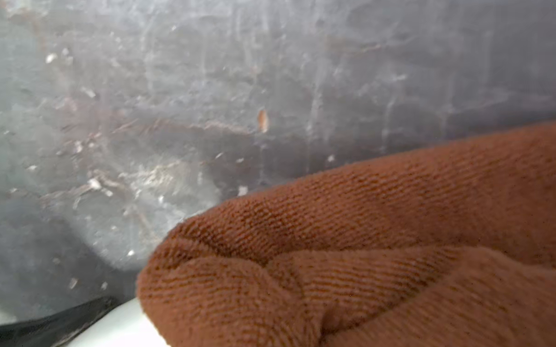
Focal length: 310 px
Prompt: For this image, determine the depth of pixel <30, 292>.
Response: 14.3 cm.

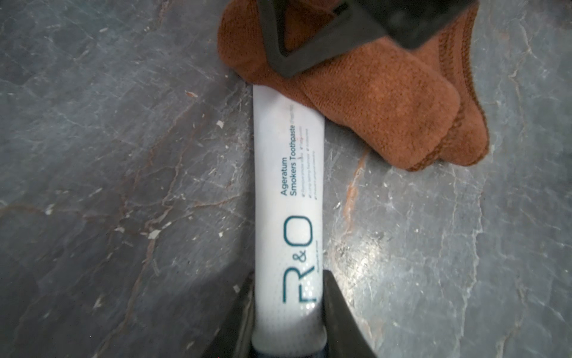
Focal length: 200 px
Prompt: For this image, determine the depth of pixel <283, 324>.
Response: 7.1 cm.

